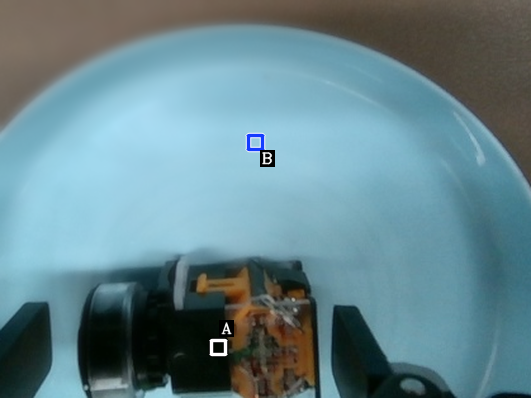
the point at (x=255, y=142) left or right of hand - Right.
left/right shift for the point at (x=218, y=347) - Right by 0.009 metres.
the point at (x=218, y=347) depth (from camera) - 0.135 metres.
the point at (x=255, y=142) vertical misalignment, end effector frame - Up by 0.065 metres.
